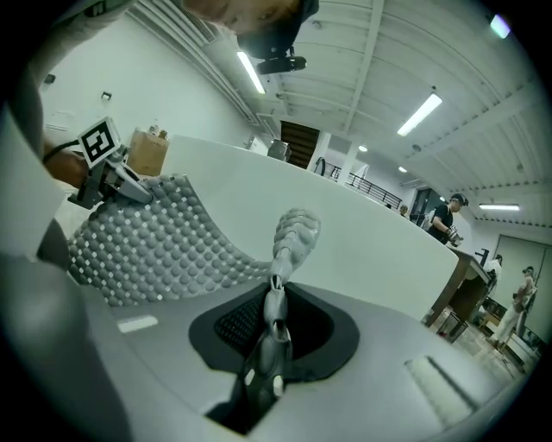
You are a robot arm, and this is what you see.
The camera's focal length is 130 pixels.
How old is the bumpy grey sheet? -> The photo can't show how old the sheet is.
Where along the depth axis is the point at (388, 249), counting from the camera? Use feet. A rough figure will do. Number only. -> 1
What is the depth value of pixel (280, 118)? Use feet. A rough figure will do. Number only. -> 10
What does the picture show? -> A fisheye view of a large indoor room with a bumpy grey sheet and a gripper up close, and people standing in the background under ceiling lights.
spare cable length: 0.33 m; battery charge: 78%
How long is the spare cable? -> The spare cable is 0.33 m long.
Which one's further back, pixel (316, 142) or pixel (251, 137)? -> pixel (251, 137)
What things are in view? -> Bumpy grey sheet, black-and-white marker, ceiling lights, railing, people
